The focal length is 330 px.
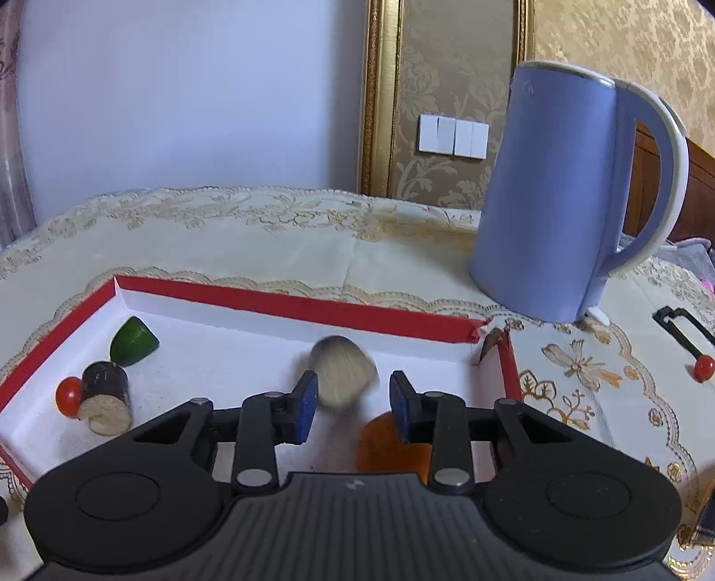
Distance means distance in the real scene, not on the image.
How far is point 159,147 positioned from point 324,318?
34.83 inches

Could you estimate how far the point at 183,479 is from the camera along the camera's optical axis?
0.050m

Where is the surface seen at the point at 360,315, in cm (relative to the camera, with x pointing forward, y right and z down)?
(22.9, 0.2, 1.7)

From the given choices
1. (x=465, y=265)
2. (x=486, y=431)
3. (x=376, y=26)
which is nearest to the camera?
(x=486, y=431)

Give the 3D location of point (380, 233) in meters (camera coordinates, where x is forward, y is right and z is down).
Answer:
(0.425, 0.030, -0.073)

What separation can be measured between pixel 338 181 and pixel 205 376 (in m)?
0.761

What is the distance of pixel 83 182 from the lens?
0.794 metres

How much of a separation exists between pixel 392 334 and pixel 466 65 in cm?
73.7

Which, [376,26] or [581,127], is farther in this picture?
[376,26]

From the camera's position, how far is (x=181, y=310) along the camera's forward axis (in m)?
0.249

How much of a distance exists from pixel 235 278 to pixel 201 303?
0.076 metres

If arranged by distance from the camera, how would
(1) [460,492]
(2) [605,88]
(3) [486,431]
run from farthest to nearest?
(2) [605,88]
(3) [486,431]
(1) [460,492]

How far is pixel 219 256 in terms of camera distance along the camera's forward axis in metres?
0.355

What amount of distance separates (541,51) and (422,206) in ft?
2.137

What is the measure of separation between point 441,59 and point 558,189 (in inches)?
23.89

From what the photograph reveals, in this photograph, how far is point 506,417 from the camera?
0.252ft

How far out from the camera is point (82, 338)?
0.691 ft

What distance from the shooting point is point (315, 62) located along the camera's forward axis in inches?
27.76

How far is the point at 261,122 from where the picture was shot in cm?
78.0

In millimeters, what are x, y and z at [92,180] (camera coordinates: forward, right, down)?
(796, -857, -364)

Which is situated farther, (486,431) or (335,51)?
(335,51)

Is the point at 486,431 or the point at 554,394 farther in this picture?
the point at 554,394

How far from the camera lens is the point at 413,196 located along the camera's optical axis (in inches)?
32.12
